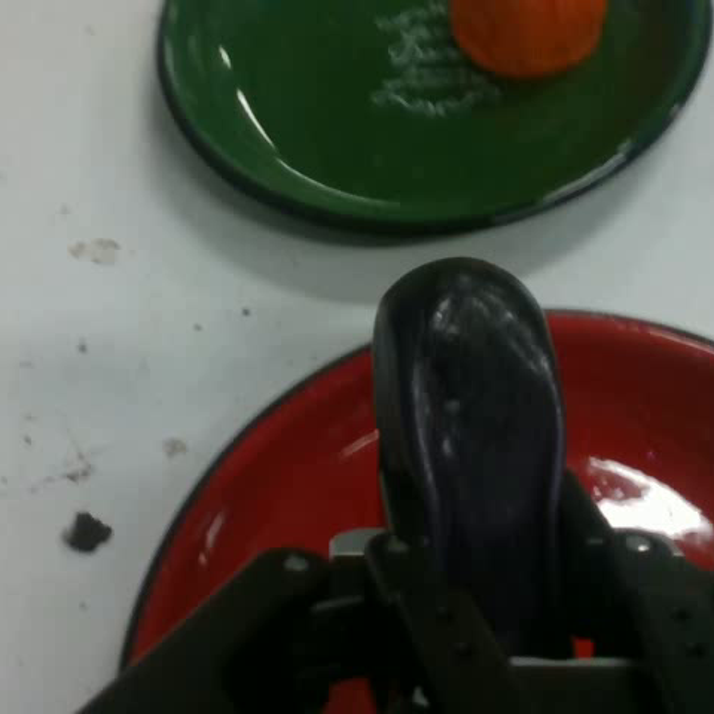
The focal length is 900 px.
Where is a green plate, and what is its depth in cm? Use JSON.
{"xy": [344, 110], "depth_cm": 37.6}
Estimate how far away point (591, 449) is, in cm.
30.2
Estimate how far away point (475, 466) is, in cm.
15.7
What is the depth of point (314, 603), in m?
0.129
